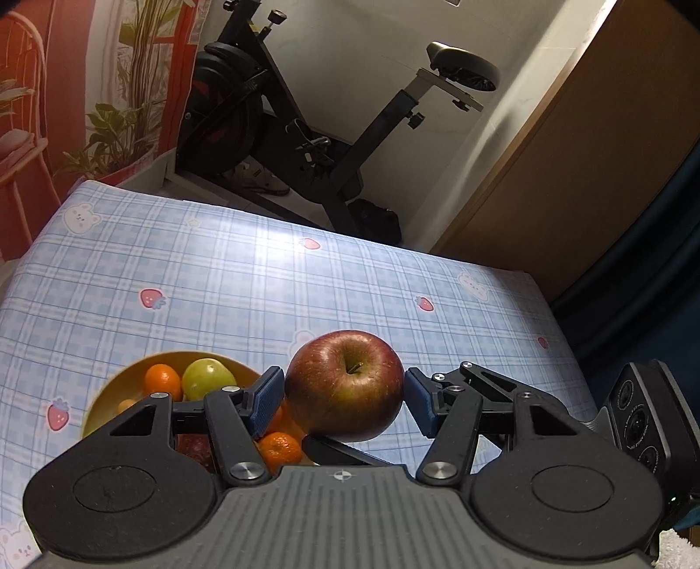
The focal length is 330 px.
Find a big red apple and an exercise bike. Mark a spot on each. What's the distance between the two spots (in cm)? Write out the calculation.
Big red apple: at (345, 385), depth ≈ 14.1 cm
Exercise bike: at (315, 144), depth ≈ 77.8 cm
Difference across the image ≈ 44.1 cm
Depth difference = 77.8 − 14.1 = 63.7 cm
Distance = √(difference across the image² + depth difference²) = √(44.1² + 63.7²) = 77.5 cm
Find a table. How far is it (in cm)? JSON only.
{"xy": [218, 279], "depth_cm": 35.1}
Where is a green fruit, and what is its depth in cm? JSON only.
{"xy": [208, 378], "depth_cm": 23.8}
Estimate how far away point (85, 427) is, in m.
0.173
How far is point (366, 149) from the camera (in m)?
0.936
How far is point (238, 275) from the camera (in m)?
0.367
